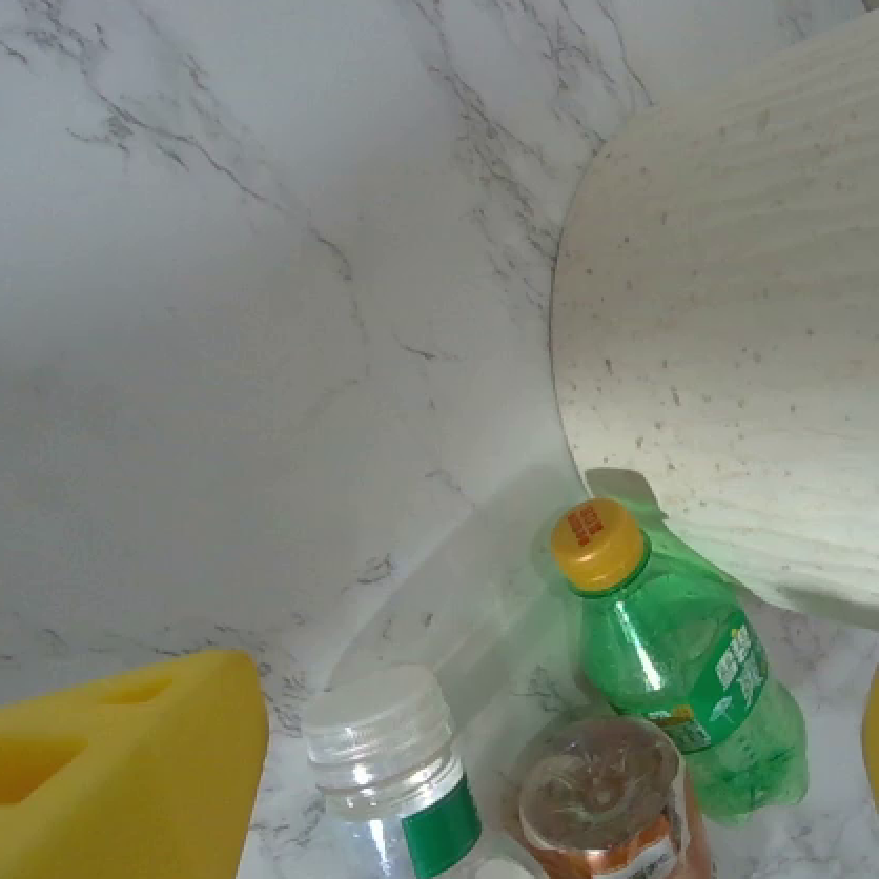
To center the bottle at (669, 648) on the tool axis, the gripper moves 36 mm to the right and 132 mm down.
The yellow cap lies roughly 177 mm from the fingertips.
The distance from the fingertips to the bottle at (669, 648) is 201 mm.
